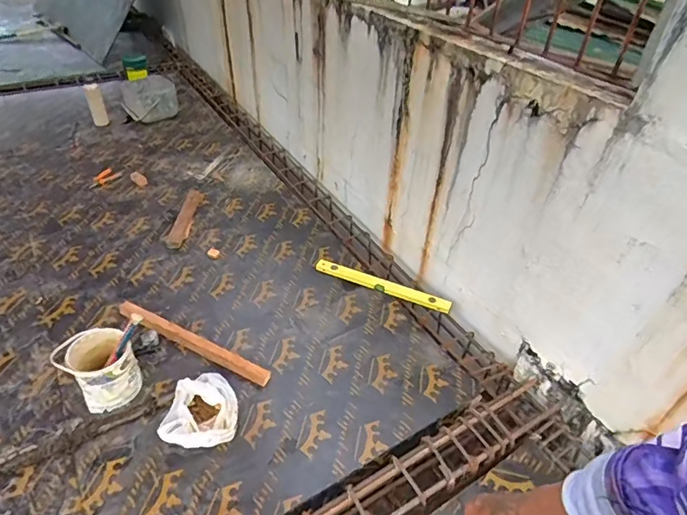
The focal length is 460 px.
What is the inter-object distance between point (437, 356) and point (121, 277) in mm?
1377

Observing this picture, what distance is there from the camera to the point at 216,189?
8.377ft

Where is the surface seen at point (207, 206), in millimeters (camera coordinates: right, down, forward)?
(-723, -272, 2426)

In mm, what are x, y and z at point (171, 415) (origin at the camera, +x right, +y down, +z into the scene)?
(-546, 501, 1444)

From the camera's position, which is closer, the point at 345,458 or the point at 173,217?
the point at 345,458

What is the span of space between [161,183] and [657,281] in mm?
2374

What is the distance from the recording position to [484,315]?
70.76 inches

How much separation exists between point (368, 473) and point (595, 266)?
0.89 meters

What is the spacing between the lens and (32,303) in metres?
1.82

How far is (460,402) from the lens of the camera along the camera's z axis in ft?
5.10

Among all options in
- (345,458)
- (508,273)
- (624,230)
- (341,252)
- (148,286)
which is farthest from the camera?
(341,252)

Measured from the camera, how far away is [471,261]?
176.3 centimetres

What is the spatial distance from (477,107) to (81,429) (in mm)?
1624

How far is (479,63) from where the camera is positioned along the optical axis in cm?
147.3

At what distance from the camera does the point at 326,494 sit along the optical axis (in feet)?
4.33

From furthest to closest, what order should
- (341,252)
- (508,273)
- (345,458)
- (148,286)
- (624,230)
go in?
(341,252) > (148,286) > (508,273) > (345,458) > (624,230)

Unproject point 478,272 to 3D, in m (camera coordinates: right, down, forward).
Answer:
(0.518, 0.059, 1.755)

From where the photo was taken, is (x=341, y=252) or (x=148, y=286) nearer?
(x=148, y=286)

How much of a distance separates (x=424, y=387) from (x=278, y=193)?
143.5 cm

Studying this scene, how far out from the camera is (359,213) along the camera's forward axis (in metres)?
2.39

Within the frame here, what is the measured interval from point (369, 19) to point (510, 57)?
765 mm

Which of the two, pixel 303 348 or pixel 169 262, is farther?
pixel 169 262

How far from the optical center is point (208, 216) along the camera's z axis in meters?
2.35
